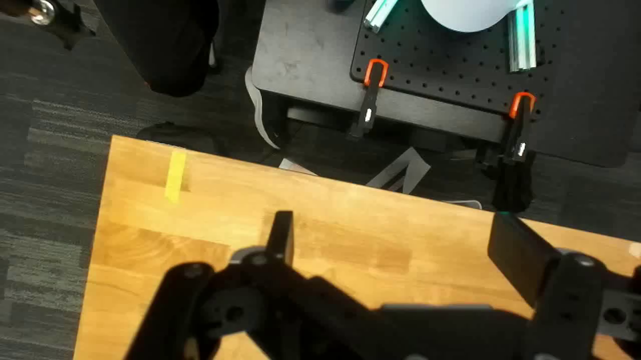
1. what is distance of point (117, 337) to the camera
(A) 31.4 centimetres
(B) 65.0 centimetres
(B) 65.0 centimetres
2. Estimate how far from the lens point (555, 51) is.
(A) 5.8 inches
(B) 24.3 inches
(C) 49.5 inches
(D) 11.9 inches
(B) 24.3 inches
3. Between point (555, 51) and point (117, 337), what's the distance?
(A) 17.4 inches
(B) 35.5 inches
(B) 35.5 inches
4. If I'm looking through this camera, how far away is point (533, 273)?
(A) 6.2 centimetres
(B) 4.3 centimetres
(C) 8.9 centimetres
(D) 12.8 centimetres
(D) 12.8 centimetres
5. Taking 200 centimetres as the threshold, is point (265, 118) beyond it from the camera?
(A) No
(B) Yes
(A) No
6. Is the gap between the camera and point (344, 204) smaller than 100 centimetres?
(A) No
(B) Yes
(B) Yes
